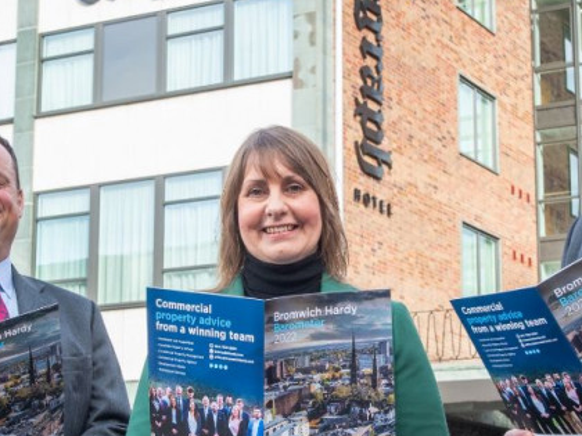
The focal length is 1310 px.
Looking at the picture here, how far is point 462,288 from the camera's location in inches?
1017

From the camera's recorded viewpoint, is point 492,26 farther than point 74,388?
Yes

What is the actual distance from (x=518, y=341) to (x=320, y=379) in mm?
459

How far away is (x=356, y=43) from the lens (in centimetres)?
2286

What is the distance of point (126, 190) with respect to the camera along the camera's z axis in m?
23.5

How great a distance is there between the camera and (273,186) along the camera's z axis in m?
3.44

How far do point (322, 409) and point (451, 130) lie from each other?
76.2ft

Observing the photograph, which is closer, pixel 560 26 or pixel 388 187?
pixel 388 187

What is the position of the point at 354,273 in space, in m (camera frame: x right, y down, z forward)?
(1.05, 0.92, 21.71)

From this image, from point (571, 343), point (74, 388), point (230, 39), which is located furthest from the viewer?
point (230, 39)

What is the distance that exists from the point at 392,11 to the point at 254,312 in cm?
2171

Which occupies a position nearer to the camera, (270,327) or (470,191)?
(270,327)

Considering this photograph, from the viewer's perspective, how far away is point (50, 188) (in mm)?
24304

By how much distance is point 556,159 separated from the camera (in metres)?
29.3

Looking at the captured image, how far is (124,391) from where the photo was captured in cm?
430

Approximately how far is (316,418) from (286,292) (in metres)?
0.54

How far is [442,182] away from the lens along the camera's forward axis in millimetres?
25373

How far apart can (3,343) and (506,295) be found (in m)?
1.32

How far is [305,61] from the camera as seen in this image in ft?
72.6

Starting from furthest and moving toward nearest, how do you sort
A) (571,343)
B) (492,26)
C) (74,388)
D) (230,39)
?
1. (492,26)
2. (230,39)
3. (74,388)
4. (571,343)

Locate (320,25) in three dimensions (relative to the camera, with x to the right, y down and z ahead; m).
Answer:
(0.50, -3.23, 22.15)

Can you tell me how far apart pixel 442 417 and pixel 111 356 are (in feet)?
4.23

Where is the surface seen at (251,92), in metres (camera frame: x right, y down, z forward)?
(-0.67, -2.16, 22.64)
